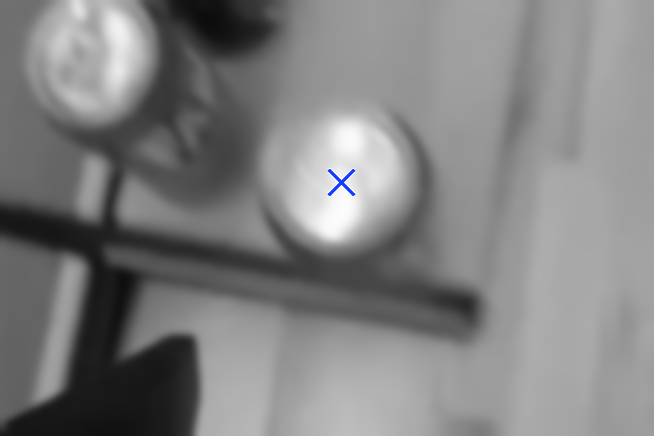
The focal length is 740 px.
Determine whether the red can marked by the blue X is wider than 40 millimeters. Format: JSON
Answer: {"value": true}
